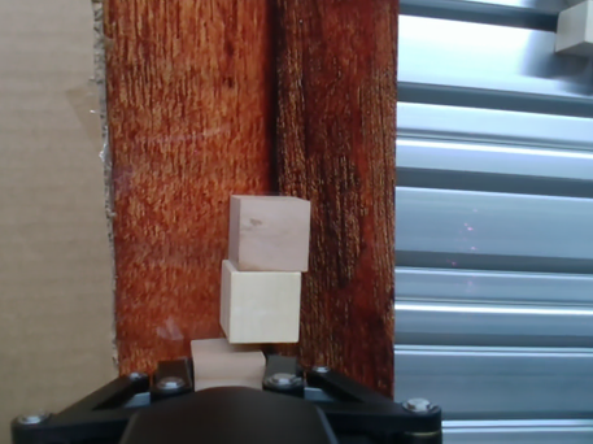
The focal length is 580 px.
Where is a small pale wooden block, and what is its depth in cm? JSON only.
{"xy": [261, 294], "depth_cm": 24.2}
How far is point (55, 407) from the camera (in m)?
0.257
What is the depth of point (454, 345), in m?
0.293
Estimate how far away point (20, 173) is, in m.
0.246
